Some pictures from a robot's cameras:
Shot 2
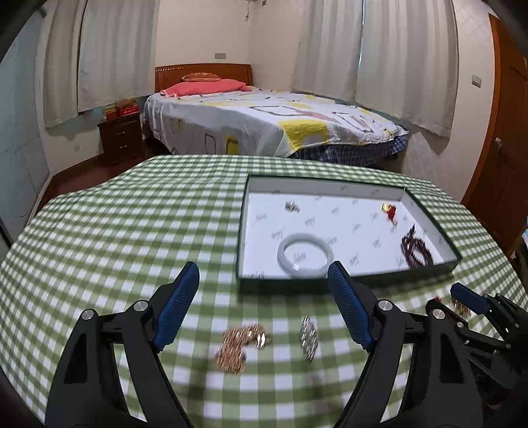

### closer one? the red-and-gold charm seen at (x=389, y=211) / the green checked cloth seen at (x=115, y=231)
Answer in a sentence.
That's the green checked cloth.

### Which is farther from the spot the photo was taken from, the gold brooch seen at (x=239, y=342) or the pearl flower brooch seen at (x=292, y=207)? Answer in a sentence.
The pearl flower brooch is the more distant one.

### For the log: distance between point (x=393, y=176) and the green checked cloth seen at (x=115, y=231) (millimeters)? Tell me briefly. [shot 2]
Roughly 699 millimetres.

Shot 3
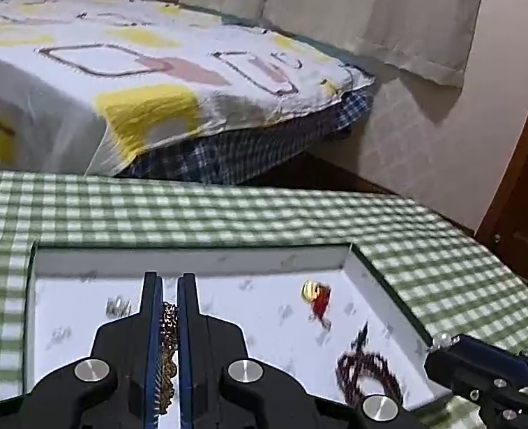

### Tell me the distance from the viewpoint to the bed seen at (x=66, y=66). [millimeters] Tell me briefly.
652 millimetres or so.

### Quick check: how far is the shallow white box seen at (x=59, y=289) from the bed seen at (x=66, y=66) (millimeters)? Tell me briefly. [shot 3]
Somewhere around 484 millimetres.

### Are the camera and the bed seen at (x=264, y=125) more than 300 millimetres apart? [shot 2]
yes

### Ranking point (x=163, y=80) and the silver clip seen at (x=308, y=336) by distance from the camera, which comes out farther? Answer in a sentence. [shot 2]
That would be point (x=163, y=80).

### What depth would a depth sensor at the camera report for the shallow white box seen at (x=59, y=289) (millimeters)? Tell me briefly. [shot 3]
Roughly 330 millimetres.

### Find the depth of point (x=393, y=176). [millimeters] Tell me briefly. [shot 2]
Approximately 529 millimetres.

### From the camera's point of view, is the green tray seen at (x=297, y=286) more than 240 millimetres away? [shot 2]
no

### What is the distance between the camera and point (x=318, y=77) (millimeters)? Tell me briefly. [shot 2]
About 1650 millimetres.

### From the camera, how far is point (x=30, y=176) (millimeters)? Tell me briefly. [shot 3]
Close to 497 millimetres.

